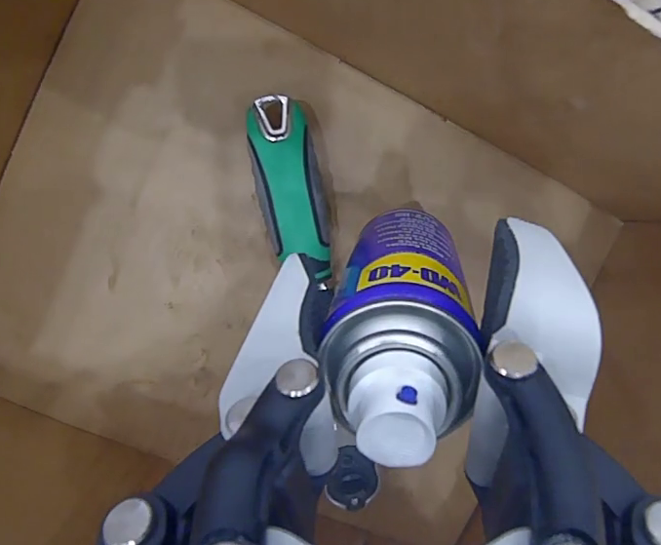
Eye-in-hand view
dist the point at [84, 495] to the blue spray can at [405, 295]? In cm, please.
19.9 cm
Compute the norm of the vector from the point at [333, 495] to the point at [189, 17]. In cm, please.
24.1 cm
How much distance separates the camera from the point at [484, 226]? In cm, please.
24.2 cm
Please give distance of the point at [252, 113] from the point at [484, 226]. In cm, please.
12.8 cm
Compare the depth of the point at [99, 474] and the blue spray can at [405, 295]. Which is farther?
the point at [99, 474]
